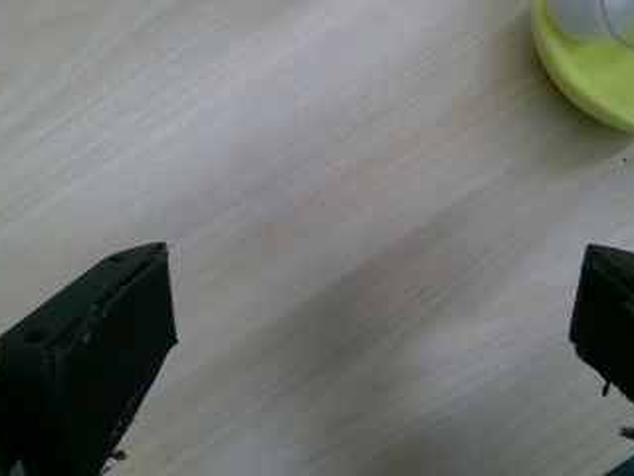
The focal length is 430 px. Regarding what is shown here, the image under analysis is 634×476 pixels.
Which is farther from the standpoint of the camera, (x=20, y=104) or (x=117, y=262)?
(x=20, y=104)

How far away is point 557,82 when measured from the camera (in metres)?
0.132

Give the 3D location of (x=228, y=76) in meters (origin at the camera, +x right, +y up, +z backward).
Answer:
(-0.032, 0.059, -0.158)

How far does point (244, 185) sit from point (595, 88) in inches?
4.60

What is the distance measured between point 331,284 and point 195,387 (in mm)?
60

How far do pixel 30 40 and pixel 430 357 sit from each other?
0.187 meters

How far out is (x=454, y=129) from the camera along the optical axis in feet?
0.499

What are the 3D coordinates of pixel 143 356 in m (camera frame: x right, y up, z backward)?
(-0.033, -0.022, -0.082)

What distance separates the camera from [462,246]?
150mm

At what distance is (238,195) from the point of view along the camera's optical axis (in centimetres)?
15.6

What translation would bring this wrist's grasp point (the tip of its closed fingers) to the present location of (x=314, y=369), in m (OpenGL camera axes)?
(-0.015, -0.039, -0.038)

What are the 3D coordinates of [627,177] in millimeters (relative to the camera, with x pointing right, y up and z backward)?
(110, 21, -148)

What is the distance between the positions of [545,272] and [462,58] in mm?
82

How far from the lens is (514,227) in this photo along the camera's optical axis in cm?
14.9

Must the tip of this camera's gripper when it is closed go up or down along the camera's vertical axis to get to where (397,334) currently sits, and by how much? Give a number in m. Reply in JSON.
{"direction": "down", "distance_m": 0.026}

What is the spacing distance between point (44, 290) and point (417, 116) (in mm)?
149

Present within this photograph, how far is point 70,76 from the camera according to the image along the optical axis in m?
0.162

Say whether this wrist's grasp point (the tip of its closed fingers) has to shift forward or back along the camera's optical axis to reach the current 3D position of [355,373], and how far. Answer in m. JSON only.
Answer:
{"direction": "forward", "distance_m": 0.037}

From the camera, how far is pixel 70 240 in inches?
6.25

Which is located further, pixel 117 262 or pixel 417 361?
pixel 417 361

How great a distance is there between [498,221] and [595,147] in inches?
1.73

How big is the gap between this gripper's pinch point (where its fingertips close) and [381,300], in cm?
4.1

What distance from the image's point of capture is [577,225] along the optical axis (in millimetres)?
148

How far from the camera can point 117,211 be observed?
15.8 cm

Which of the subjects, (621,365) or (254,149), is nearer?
(621,365)
